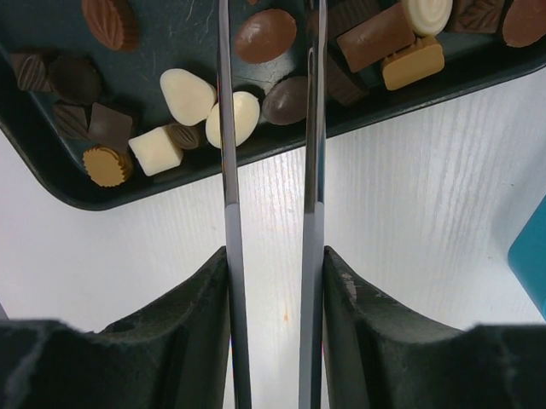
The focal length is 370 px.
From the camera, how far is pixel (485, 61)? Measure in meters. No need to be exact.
Around 0.19 meters

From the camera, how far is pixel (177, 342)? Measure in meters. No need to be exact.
Around 0.06 meters

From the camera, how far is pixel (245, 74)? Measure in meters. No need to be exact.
Around 0.22 meters

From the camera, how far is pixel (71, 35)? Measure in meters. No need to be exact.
Around 0.23 meters

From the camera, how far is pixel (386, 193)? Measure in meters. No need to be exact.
Around 0.25 meters

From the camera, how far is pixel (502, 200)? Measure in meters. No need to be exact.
Around 0.24 meters

